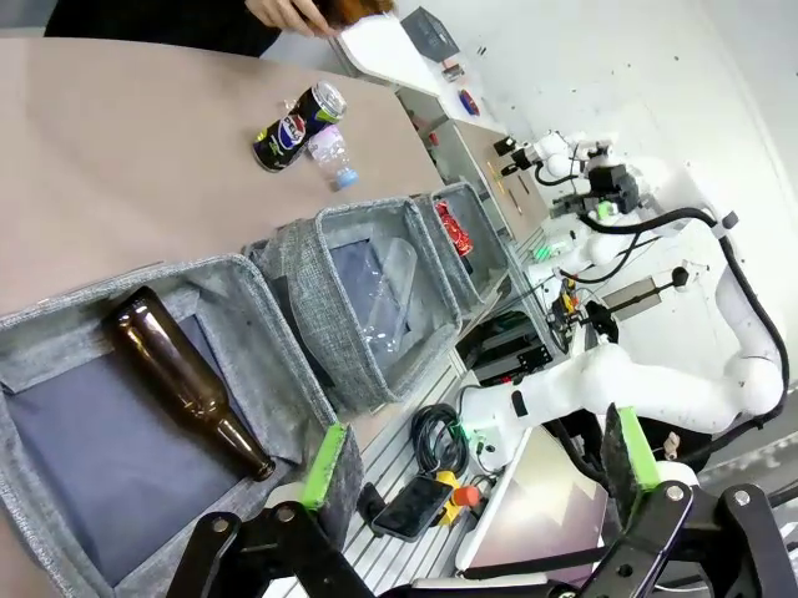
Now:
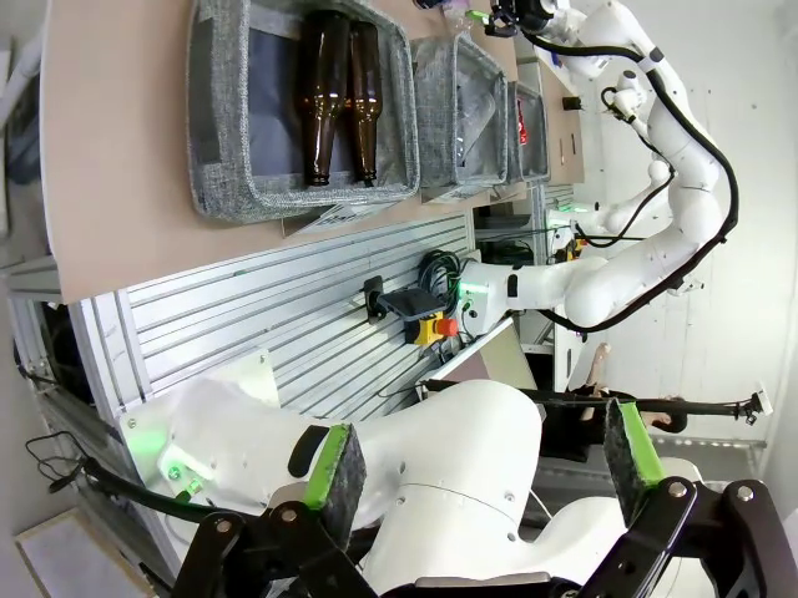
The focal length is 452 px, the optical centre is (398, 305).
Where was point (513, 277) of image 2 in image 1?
[516, 394]
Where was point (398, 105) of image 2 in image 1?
[281, 355]
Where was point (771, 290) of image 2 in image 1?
[770, 228]
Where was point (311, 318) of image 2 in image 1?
hidden
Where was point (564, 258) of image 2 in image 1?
[562, 306]
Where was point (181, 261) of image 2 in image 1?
out of view
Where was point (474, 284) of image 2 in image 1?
[479, 420]
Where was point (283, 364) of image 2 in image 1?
out of view
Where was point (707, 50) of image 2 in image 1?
[608, 24]
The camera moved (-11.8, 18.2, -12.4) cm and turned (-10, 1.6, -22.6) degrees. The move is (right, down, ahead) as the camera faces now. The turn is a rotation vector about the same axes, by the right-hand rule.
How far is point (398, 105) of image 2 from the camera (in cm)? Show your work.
Same point in image 1: (281, 355)
Lens distortion: too large to triangulate
Depth ≈ 53.6 cm
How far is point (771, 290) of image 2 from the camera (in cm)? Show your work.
Same point in image 1: (770, 228)
Lens distortion: too large to triangulate
Depth ≈ 238.9 cm
